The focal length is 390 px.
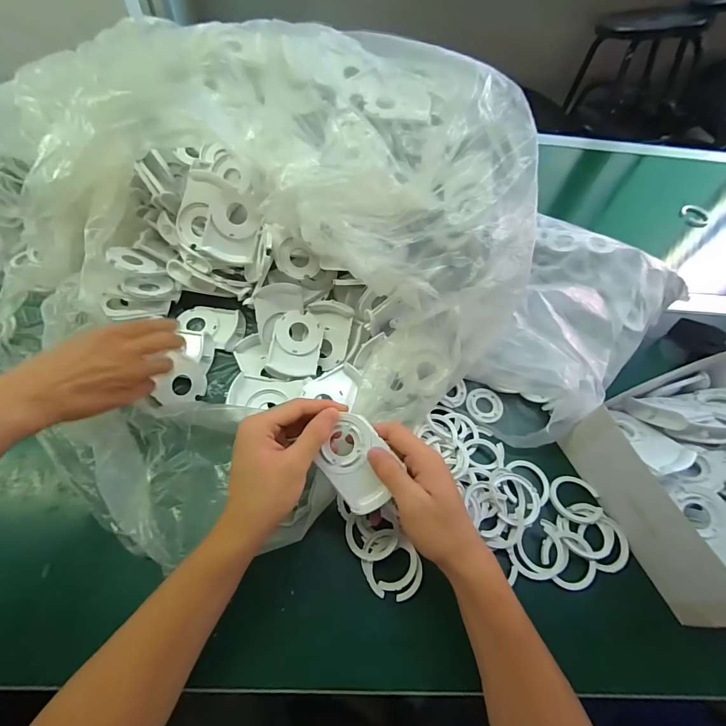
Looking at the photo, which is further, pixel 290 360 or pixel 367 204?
pixel 290 360

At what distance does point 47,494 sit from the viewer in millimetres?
374

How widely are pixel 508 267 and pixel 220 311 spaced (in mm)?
350

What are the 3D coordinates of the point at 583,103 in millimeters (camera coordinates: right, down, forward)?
(889, -1045, 1549)

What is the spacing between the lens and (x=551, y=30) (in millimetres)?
1843

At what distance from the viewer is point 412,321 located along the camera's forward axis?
0.413 metres

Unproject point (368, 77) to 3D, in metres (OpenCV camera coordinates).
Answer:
(0.007, -0.352, 0.476)

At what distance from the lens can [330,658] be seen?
0.330 m

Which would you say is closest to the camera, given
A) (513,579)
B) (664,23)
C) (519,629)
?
(519,629)

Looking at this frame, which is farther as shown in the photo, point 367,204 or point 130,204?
point 130,204

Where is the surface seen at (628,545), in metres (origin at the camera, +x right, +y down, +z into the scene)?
(0.268, 0.185, 0.389)

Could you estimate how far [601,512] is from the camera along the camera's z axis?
15.72 inches

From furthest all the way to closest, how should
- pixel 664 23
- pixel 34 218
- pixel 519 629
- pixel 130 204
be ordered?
pixel 664 23
pixel 130 204
pixel 34 218
pixel 519 629

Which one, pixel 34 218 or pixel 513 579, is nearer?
pixel 513 579

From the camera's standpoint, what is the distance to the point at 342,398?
437mm

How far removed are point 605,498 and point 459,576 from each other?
0.696ft

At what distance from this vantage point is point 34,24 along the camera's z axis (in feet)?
4.744

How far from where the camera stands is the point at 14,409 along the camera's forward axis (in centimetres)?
28.1

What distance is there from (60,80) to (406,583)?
2.190 feet

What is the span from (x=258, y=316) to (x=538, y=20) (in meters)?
2.300

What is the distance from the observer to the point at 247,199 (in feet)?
1.436

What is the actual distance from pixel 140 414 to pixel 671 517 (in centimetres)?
49.5

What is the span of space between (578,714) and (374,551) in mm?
185
